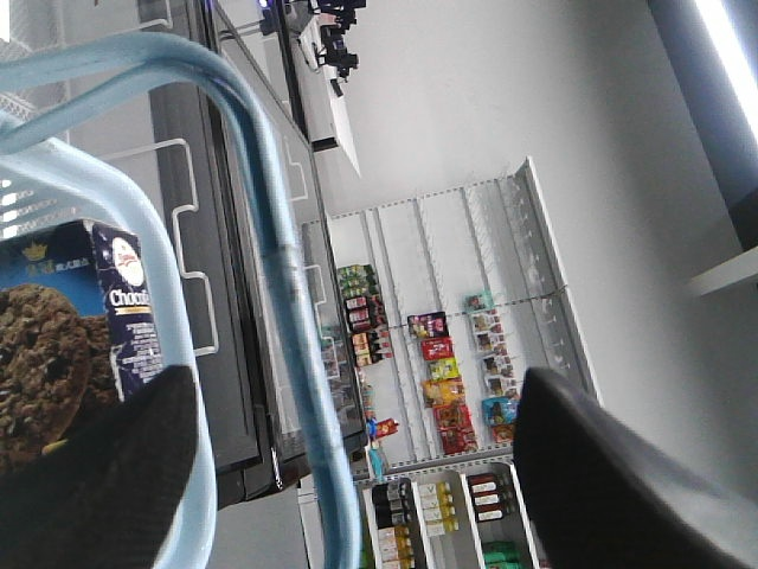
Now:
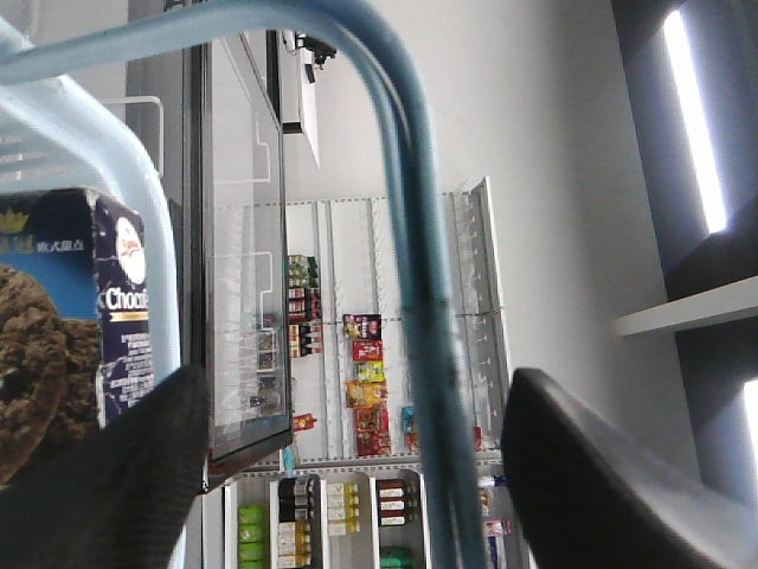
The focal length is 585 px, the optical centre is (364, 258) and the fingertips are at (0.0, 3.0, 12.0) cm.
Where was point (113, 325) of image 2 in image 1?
[118, 317]
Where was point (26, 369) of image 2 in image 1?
[61, 357]
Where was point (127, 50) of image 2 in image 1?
[98, 106]
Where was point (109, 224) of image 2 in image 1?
[106, 243]
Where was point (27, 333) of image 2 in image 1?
[59, 331]
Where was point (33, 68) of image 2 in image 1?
[27, 137]
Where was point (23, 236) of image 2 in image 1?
[45, 261]
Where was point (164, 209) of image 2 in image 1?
[161, 229]
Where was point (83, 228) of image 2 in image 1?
[86, 248]
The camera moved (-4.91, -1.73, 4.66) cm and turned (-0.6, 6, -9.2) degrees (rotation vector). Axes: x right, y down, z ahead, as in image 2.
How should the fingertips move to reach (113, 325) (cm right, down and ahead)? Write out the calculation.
Match in image 1: (118, 317)
Lens distortion: small
Corrected for the turn = (118, 317) rotated by (0.6, -6, 9.2) degrees = (36, 267)
Shift in x = 36 - 113 = -77 px
Pixels from centre = 36 - 364 = -328 px
Depth = (focal length * move right - pixels from centre * move ahead) / shift = (585 * (-4.91) - (-328) * 4.66) / (-77) = (-2872.35 - (-1528.48)) / (-77) = -1343.87 / (-77) = 17.5 cm
Right of the camera = (x - centre x) * depth / focal length = (113 - 364) * 17.5 / 585 = -7.5 cm
Down from the camera = (y - centre y) * depth / focal length = (325 - 258) * 17.5 / 585 = 2.0 cm
From the fingertips = (right, down, depth) - fingertips = (-7.5, 2.0, 17.5) - (0.0, 3.0, 12.0) = (-7.5, -1.0, 5.5) cm
Between the fingers? no
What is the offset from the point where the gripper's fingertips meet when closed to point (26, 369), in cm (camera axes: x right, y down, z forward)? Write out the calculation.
Match in image 1: (61, 357)
Lens distortion: small
Corrected for the turn = (61, 357) rotated by (0.6, -6, 9.2) degrees = (-33, 299)
Shift in y = 299 - 369 = -70 px
Pixels from centre = 299 - 258 = 41 px
Depth = (focal length * move down - pixels from centre * move ahead) / shift = (585 * (-1.73) - 41 * 4.66) / (-70) = (-1012.05 - 191.06) / (-70) = -1203.11 / (-70) = 17.2 cm
Right of the camera = (x - centre x) * depth / focal length = (26 - 364) * 17.2 / 585 = -9.9 cm
Down from the camera = (y - centre y) * depth / focal length = (369 - 258) * 17.2 / 585 = 3.3 cm
From the fingertips = (right, down, depth) - fingertips = (-9.9, 3.3, 17.2) - (0.0, 3.0, 12.0) = (-9.9, 0.3, 5.2) cm
Between the fingers? no
